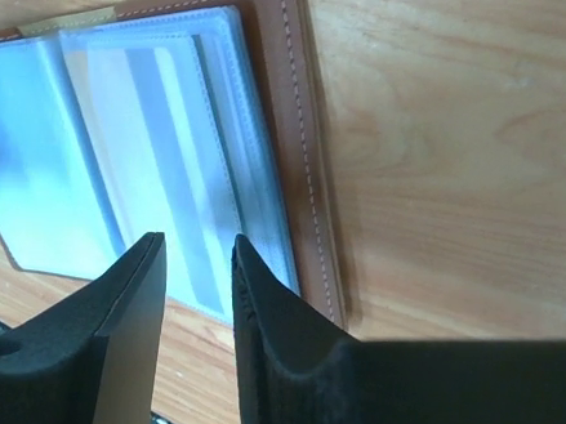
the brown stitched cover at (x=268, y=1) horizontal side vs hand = Right
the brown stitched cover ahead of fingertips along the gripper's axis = 3.6 cm
